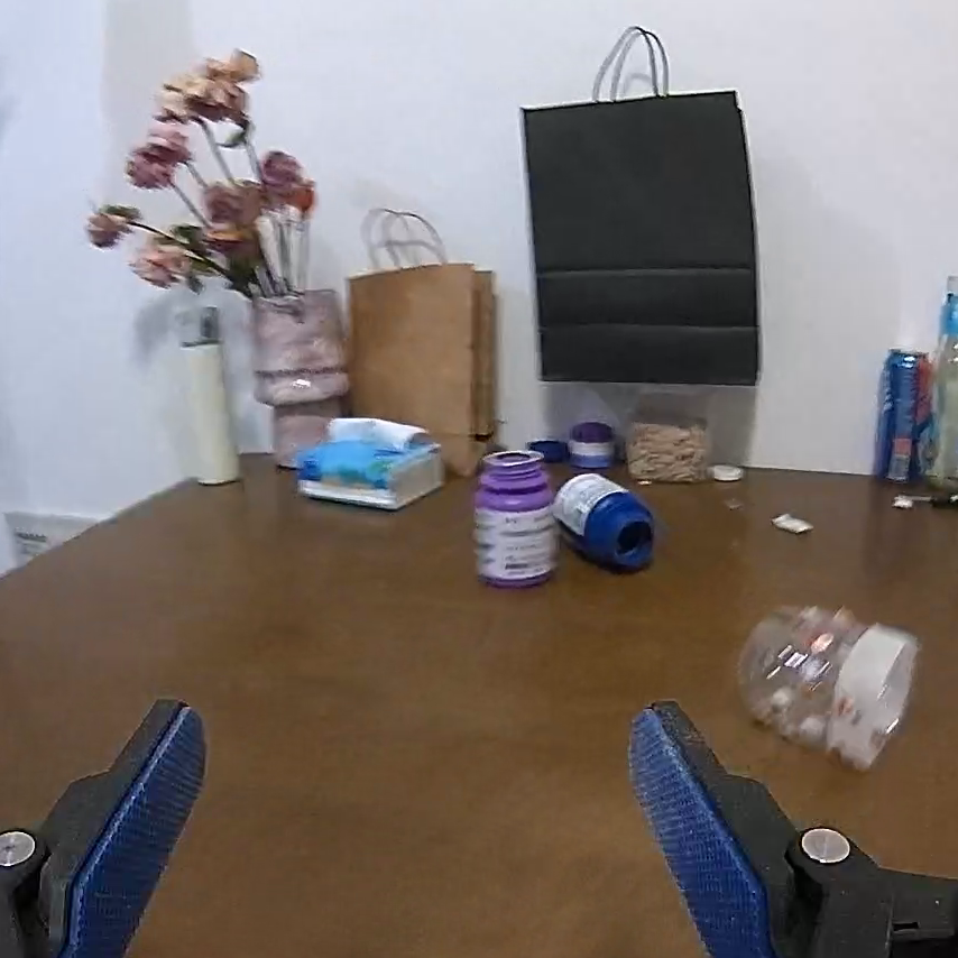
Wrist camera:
Measured side to side, is the purple bottle larger than 3 centimetres? Answer: Yes.
How much distance separates the camera from the blue plastic bottle without cap at (605, 522), in centimeters? Answer: Somewhere near 54.4 centimetres.
Estimate the actual length of the purple bottle. (in centimeters) Answer: About 10.5 centimetres, I think.
